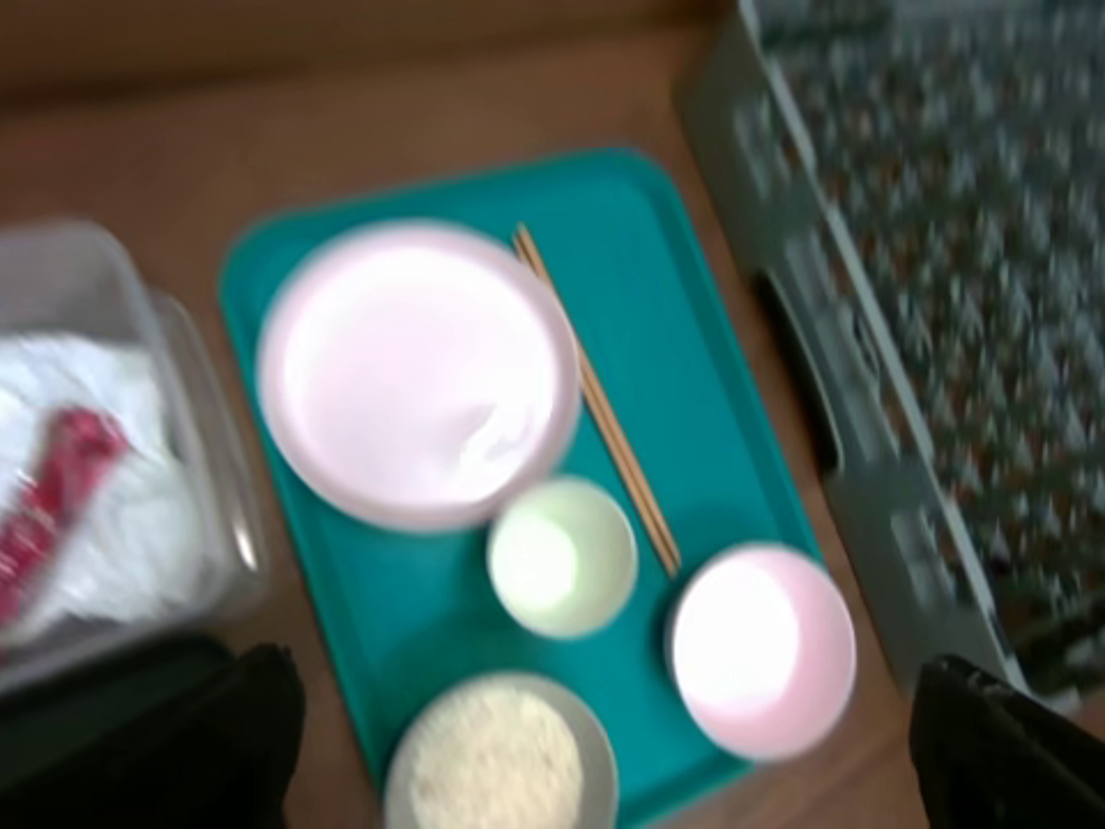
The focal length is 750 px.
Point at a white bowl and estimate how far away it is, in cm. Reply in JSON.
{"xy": [420, 401], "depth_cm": 45.8}
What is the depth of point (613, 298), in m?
0.511
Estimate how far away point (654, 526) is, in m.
0.481
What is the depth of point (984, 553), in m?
0.538
